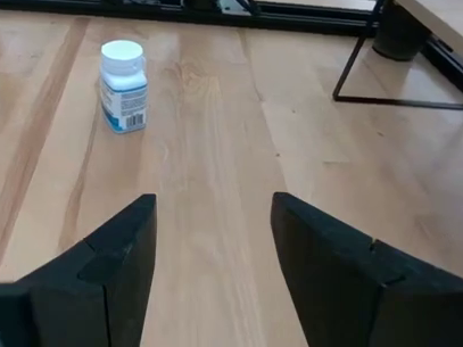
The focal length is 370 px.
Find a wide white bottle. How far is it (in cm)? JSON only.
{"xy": [124, 84], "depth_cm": 35.5}
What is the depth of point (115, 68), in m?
0.348
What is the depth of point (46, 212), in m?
0.304
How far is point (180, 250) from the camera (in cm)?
28.8
